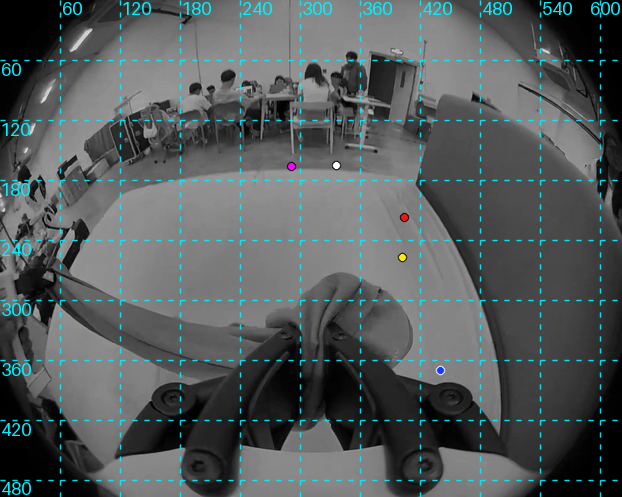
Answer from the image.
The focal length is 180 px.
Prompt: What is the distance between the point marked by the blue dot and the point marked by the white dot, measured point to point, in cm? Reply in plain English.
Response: Straight line: 216 centimeters.

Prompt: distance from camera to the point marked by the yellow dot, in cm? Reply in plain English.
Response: Maybe 52 centimeters.

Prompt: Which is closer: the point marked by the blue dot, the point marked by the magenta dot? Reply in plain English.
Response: The point marked by the blue dot is in front.

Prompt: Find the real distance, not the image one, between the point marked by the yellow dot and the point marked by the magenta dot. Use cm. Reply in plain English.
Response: 185 centimeters

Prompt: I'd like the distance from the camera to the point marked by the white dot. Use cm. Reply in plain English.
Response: That's 204 centimeters.

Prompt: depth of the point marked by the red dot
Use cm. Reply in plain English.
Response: Roughly 64 centimeters.

